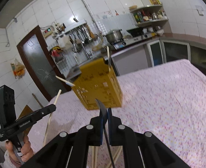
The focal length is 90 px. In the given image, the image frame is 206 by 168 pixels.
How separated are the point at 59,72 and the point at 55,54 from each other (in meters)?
0.348

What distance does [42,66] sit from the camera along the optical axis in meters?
1.315

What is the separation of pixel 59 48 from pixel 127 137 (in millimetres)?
1418

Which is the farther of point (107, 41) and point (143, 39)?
point (107, 41)

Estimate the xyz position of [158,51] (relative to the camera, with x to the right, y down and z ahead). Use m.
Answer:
(0.894, -0.529, 1.126)

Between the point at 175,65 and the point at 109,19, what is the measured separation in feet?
4.852

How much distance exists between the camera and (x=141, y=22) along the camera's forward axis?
1.283m

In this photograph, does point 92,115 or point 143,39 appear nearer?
point 92,115

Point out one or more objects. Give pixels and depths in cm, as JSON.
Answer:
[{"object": "holder", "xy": [100, 88], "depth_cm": 27.0}, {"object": "dark door", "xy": [34, 60], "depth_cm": 122.9}]

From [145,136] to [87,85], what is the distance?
0.237 metres

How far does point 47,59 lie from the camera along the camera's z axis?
129.9 cm

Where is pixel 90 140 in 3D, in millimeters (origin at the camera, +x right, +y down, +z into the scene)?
(-11, 49, 63)

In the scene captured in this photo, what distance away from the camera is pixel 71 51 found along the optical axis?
53.61 inches

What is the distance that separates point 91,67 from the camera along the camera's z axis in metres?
0.320

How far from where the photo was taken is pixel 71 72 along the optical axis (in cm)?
112.1

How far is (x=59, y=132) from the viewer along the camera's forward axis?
0.296 m

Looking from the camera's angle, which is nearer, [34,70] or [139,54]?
[139,54]

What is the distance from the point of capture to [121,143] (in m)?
0.063
